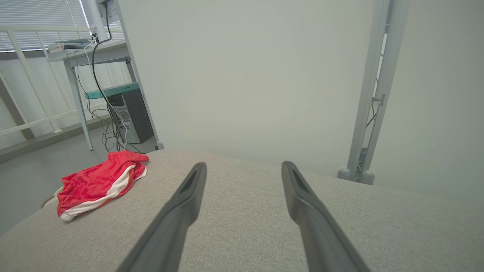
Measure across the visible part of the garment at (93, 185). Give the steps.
Actual span ≈ 23.7 cm
Endpoints: (57, 206), (148, 156)
Span in pixels = √((148 − 57)² + (206 − 156)²) = 104 px
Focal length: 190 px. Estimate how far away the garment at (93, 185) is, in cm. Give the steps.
Depth = focal length × actual span / span in pixels = 190 × 23.7 / 104 = 43.3 cm
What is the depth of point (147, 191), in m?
0.423
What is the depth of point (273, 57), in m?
0.623
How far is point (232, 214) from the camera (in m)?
0.333
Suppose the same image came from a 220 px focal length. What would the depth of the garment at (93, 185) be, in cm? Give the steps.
Depth = focal length × actual span / span in pixels = 220 × 23.7 / 104 = 50.1 cm
